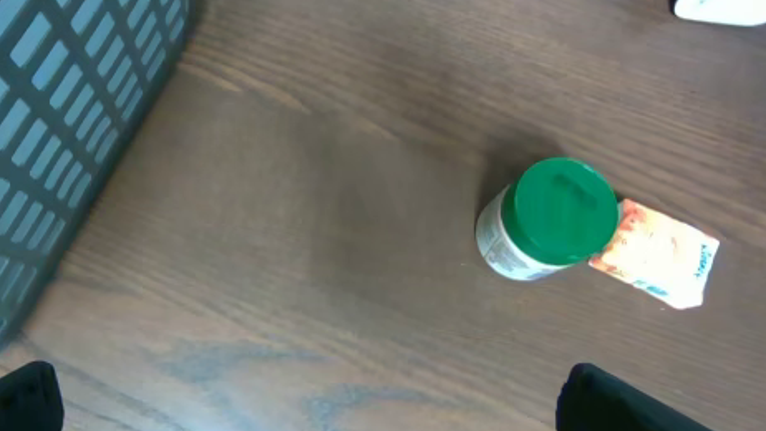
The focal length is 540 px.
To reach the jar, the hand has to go right.
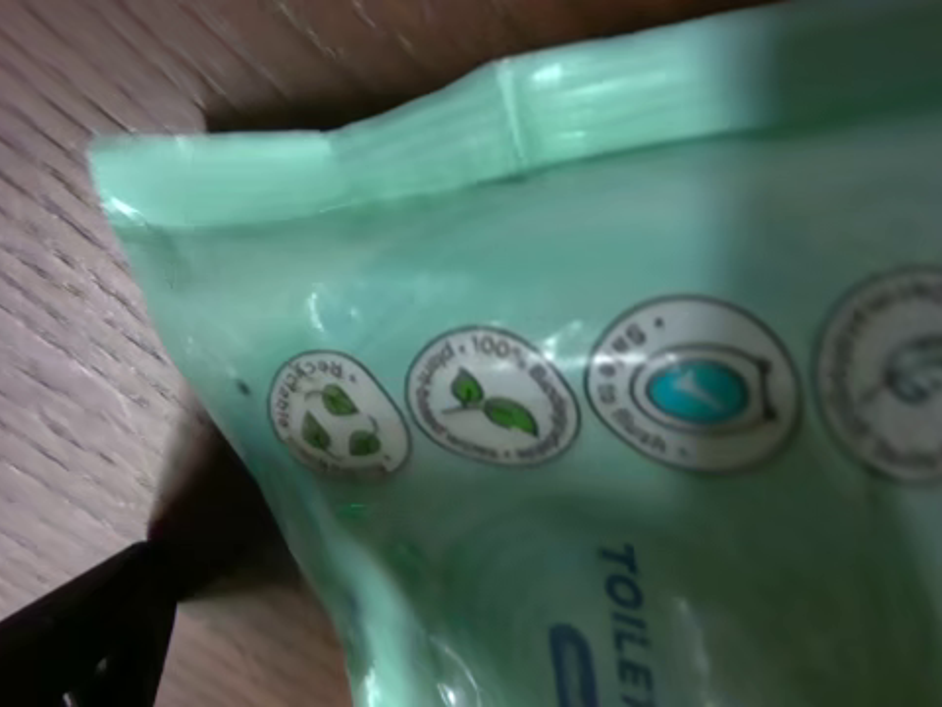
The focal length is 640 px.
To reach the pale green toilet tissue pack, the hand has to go right.
